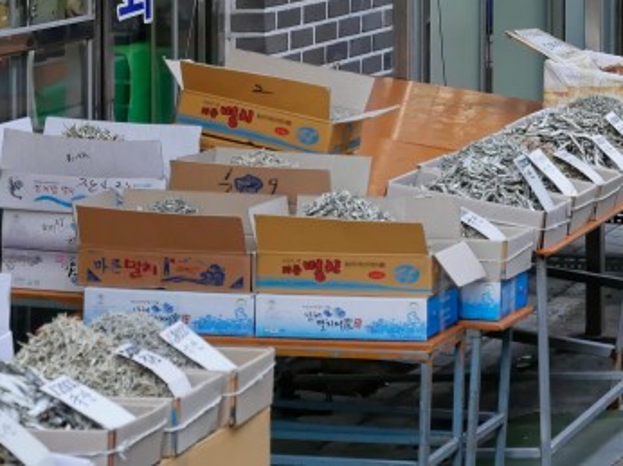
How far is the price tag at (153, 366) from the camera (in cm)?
807.8
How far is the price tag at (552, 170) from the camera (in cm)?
1155.4
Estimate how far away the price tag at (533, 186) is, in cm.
1135.0
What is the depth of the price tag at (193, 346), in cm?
847.9
